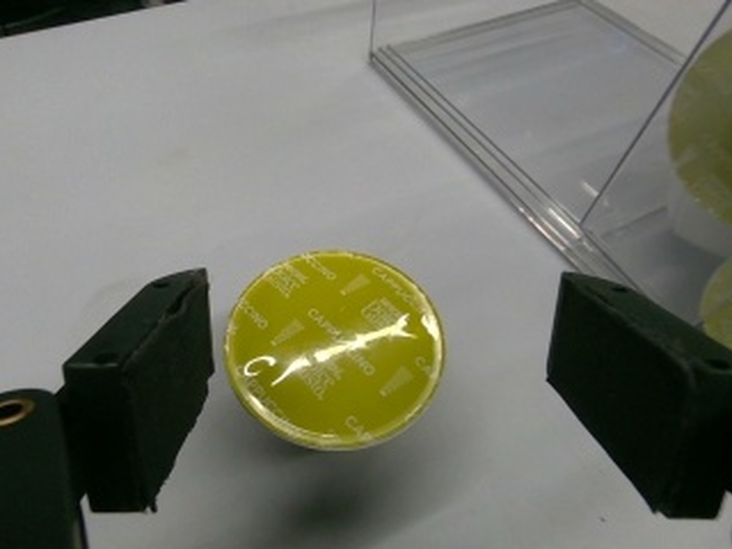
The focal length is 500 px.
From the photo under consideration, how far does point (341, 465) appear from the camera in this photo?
7.91 inches

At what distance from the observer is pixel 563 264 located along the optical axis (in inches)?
11.19

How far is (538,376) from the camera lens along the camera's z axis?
0.232 meters

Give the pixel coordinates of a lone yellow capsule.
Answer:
(337, 348)

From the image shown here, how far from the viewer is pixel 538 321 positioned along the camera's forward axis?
0.829 feet
